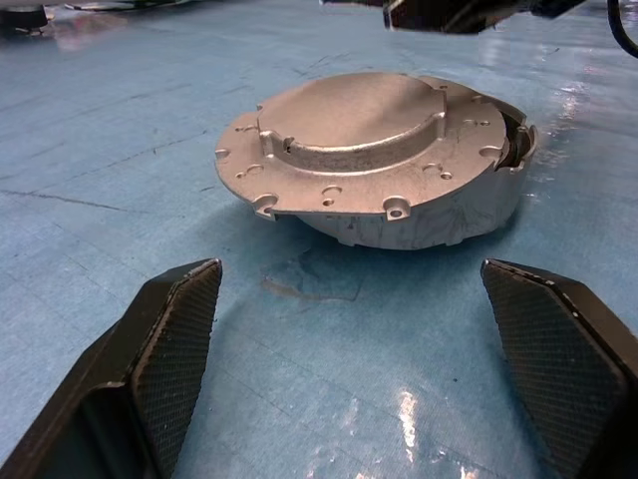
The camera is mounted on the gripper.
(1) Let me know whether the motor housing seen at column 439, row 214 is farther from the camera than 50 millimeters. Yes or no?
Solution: Yes.
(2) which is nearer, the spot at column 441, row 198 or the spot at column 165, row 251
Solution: The spot at column 441, row 198.
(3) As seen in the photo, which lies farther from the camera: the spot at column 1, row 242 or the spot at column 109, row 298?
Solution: The spot at column 1, row 242.
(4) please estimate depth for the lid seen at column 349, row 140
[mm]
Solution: 113 millimeters.
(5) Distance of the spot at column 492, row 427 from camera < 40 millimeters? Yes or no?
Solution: No.
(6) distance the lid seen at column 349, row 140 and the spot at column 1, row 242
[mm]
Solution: 136 millimeters.
